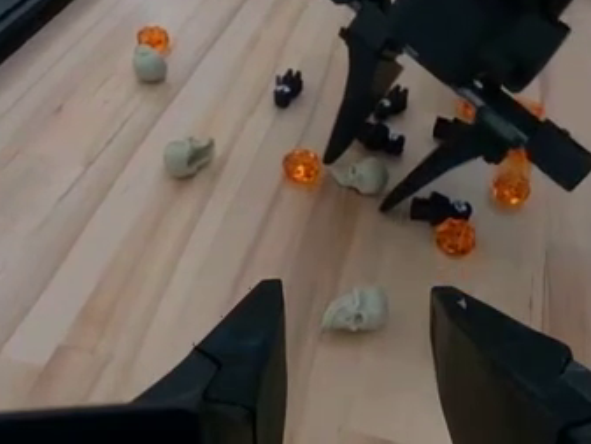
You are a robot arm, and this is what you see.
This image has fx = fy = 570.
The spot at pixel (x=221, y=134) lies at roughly 37 centimetres from the camera.
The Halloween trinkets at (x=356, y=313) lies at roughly 27 centimetres from the camera.
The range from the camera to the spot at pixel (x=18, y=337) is 27 centimetres.
